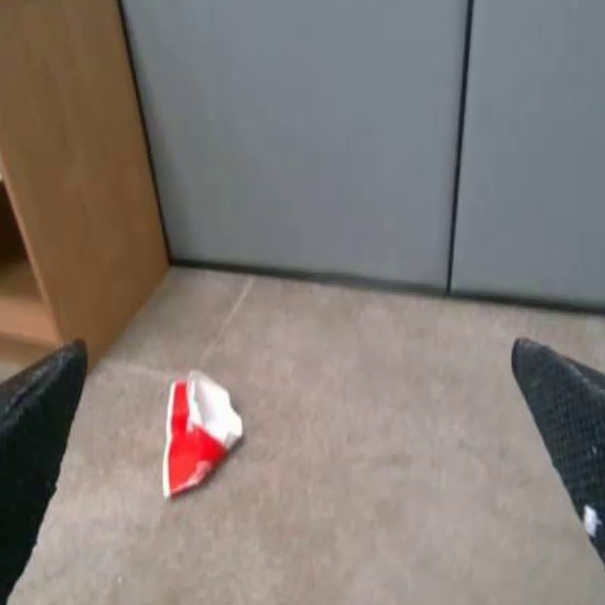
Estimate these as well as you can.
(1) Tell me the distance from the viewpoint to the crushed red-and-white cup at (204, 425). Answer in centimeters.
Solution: I'd estimate 67.1 cm.
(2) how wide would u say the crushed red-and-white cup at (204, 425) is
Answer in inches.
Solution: 4.2 in, roughly.
